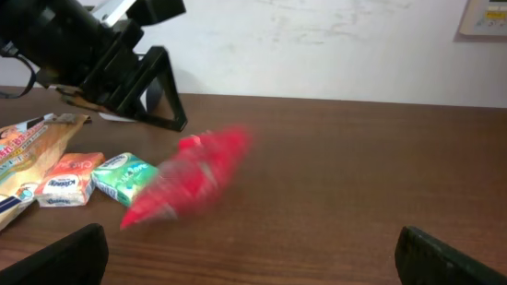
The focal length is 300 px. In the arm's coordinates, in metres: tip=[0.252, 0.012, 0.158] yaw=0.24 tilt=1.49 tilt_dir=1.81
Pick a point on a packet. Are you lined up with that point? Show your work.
Packet: at (64, 190)
Going straight down, the gripper lands: below the image
Gap right in the image ≈ -0.206 m
Gap up in the image ≈ 0.190 m
Image right, in the arm's axes = (cos(yaw), sin(yaw)) = (cos(0.24), sin(0.24)) = (0.971, 0.238)
Image up, in the arm's axes = (-sin(yaw), cos(yaw)) = (-0.238, 0.971)
Move = gap right × image right + gap up × image up = -0.206 × (0.971, 0.238) + 0.190 × (-0.238, 0.971) = (-0.245, 0.135) m
New position = tip + move = (0.252, 0.012) + (-0.245, 0.135) = (0.007, 0.147) m
Distance to move = √((-0.245)² + 0.135²) = 0.280 m
Lined up (within 0.02 m)? 0.280 ≥ 0.02, so no
